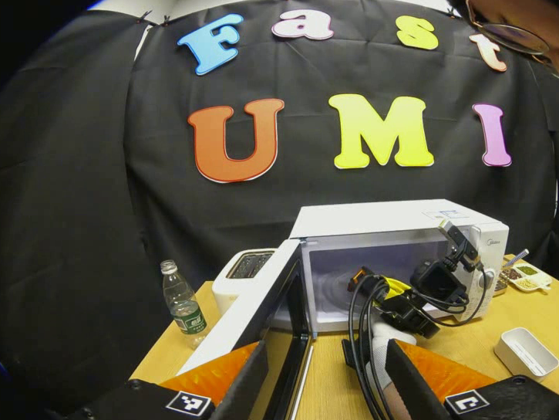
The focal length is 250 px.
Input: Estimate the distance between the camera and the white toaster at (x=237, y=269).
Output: roughly 0.469 meters
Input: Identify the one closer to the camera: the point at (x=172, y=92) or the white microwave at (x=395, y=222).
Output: the white microwave at (x=395, y=222)
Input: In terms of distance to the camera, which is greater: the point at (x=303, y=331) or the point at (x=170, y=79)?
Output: the point at (x=170, y=79)
